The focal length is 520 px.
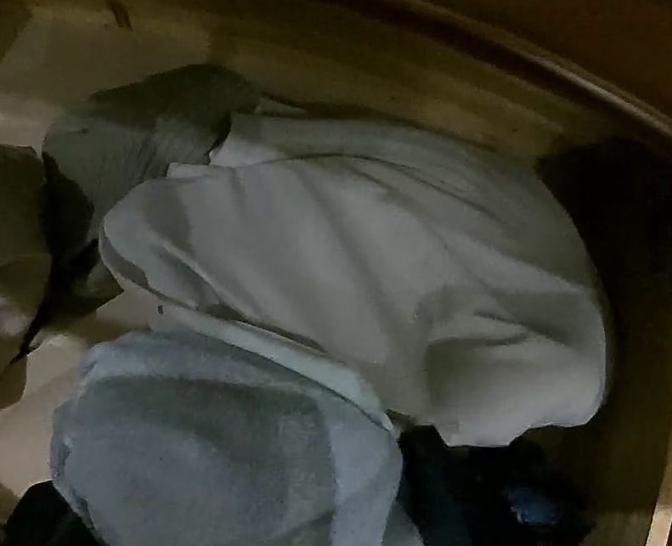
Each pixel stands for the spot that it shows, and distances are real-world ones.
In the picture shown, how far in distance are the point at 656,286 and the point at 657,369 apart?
0.109 ft

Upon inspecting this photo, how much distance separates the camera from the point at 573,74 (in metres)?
0.082

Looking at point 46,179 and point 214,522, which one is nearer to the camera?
point 214,522

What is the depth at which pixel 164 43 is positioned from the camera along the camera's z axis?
0.229 meters

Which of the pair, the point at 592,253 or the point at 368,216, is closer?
the point at 368,216

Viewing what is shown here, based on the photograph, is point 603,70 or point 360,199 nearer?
point 603,70

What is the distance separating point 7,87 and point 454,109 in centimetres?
21.8

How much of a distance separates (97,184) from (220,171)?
0.046 m

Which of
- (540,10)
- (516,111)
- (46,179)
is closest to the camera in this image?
(540,10)

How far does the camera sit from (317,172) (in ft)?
0.548

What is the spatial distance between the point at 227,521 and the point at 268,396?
27 millimetres

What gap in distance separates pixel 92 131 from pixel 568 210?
214 millimetres

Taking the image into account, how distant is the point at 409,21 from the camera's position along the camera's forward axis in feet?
0.275

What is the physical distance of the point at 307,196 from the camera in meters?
0.160

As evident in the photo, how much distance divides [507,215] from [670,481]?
0.365ft

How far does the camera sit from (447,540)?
87 millimetres

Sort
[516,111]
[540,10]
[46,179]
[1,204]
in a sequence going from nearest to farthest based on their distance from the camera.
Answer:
[540,10]
[1,204]
[46,179]
[516,111]

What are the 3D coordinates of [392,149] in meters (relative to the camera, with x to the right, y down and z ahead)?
(0.022, -0.047, 0.194)

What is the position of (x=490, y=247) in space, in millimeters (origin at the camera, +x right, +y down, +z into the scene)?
(53, -9, 172)

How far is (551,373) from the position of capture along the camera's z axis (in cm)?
14.9

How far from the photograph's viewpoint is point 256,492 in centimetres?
9.1

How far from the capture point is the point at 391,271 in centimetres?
15.6

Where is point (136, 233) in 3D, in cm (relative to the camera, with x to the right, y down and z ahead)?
(-5.5, -1.1, 13.7)
